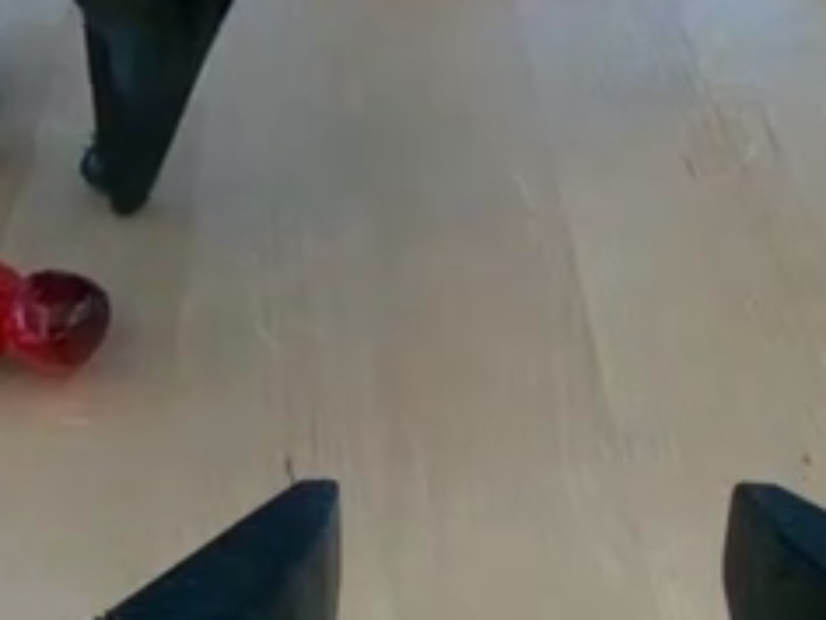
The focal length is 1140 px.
Edge to edge, how wide is the red cherry at column 57, row 317? -> 2.0 centimetres
